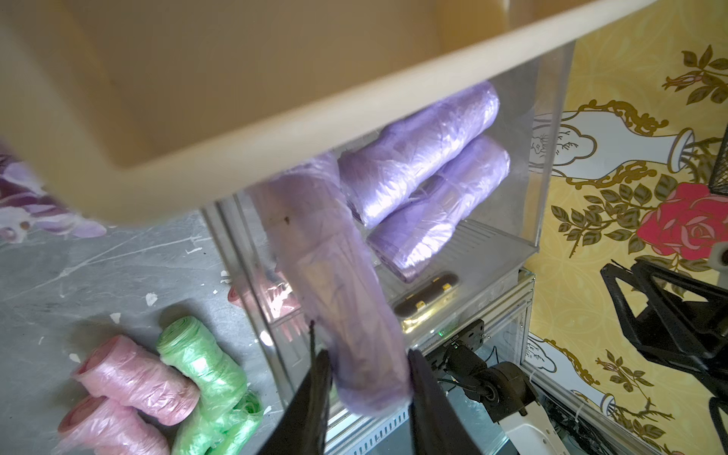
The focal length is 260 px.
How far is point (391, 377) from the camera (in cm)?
8.0
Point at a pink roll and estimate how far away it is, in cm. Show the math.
Position in the image: (122, 373)
Edges: (91, 354), (186, 416)
Span in the image = sqrt((186 - 91)^2 + (416 - 354)^2) = 113 px
Actual span: about 10.1 cm
Distance from the camera = focal length * actual span / span in the image = 260 * 10.1 / 113 = 23.2 cm
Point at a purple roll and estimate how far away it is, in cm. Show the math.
Position in the image: (415, 231)
Edges: (385, 264), (495, 141)
Span in the image = sqrt((495 - 385)^2 + (264 - 141)^2) = 165 px
Actual span: about 10.2 cm
Distance from the camera = focal length * actual span / span in the image = 260 * 10.2 / 165 = 16.1 cm
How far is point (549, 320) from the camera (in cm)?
66.9
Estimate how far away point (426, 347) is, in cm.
50.1
